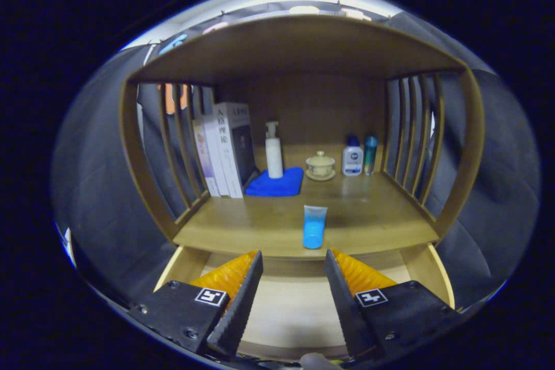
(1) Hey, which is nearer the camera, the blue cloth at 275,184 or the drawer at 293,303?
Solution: the drawer
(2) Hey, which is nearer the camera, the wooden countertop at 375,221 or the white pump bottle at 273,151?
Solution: the wooden countertop
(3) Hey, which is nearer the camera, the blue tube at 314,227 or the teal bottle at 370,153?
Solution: the blue tube
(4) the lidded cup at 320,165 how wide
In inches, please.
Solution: 3.1 inches
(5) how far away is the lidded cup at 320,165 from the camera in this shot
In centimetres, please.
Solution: 44.3 centimetres
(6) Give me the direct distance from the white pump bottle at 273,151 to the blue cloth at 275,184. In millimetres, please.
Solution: 112 millimetres
